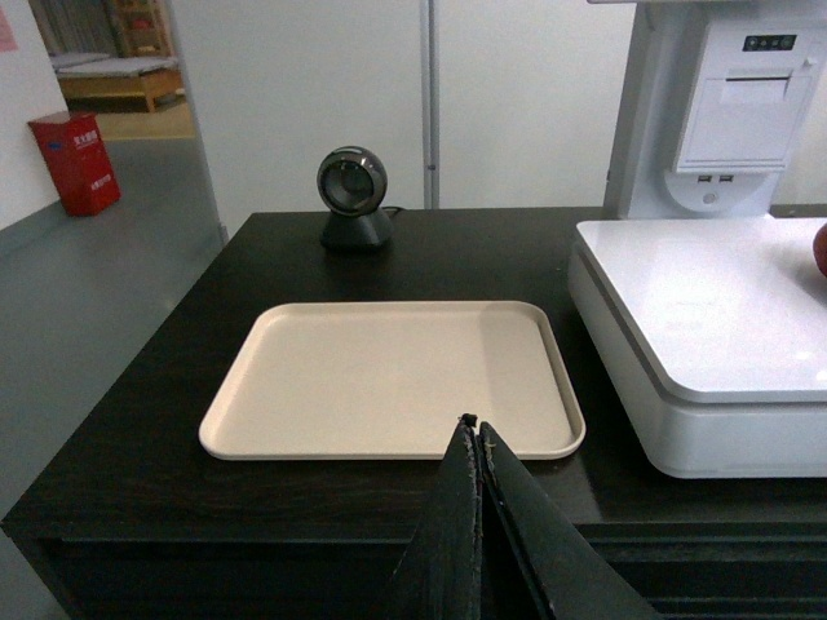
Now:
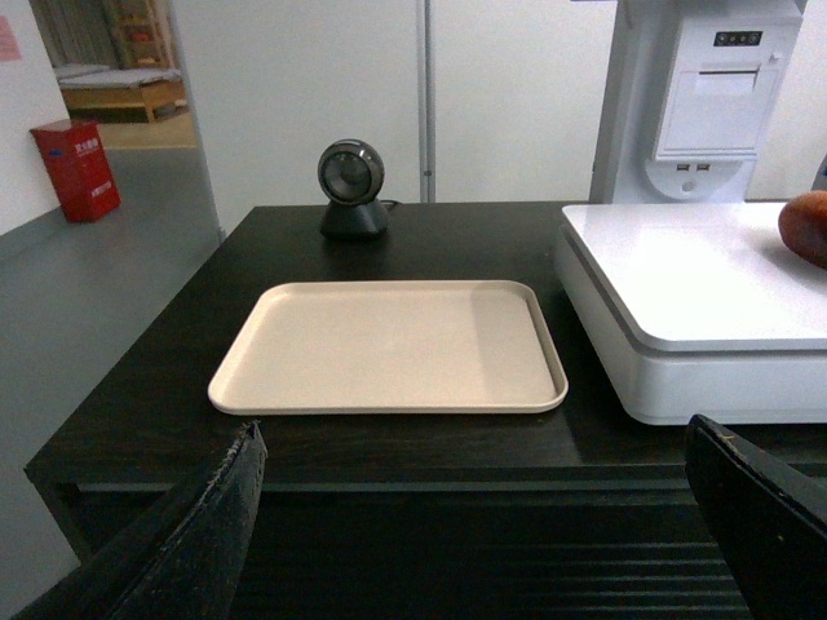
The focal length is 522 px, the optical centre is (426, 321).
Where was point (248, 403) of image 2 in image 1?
[241, 447]
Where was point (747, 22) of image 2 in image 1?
[780, 25]
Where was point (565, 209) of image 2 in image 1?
[579, 226]
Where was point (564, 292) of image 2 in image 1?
[577, 313]
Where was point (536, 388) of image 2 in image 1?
[552, 430]
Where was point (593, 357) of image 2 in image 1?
[611, 391]
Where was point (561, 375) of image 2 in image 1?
[578, 415]
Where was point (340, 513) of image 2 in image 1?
[341, 568]
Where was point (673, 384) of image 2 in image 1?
[704, 436]
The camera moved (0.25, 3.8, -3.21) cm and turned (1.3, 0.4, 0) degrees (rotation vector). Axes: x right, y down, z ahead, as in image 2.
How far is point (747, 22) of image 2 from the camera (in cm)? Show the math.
In image 1: (780, 25)
Lens distortion: small
With the camera's turn undone = (780, 25) rotated by (-1.3, -0.4, 0) degrees = (770, 42)
Disparity in x = 770 - 747 = 23 px
Pixels from centre = 770 - 426 = 344 px
Depth = (focal length * move right - pixels from centre * move ahead) / disparity = (522 * 0.25 - 344 * (-3.21)) / 23 = (130.5 - (-1104.24)) / 23 = 1234.74 / 23 = 53.7 cm
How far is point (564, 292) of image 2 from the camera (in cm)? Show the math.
In image 1: (577, 313)
Lens distortion: small
With the camera's turn undone = (577, 313) rotated by (-1.3, -0.4, 0) degrees = (573, 325)
Disparity in y = 325 - 292 = 33 px
Pixels from centre = 325 - 321 = 4 px
Depth = (focal length * move down - pixels from centre * move ahead) / disparity = (522 * 3.8 - 4 * (-3.21)) / 33 = (1983.6 - (-12.84)) / 33 = 1996.44 / 33 = 60.5 cm
